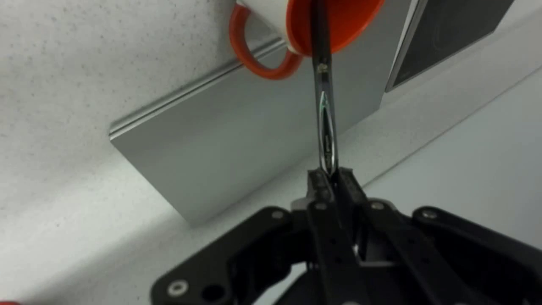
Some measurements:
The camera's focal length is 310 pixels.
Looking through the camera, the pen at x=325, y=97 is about 17.3 cm away.
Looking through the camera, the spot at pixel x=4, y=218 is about 27.8 cm away.
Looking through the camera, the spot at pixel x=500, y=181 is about 50.9 cm away.
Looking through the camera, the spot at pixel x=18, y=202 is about 27.5 cm away.
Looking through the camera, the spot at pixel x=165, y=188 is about 35.0 cm away.
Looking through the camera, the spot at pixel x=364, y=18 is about 19.8 cm away.
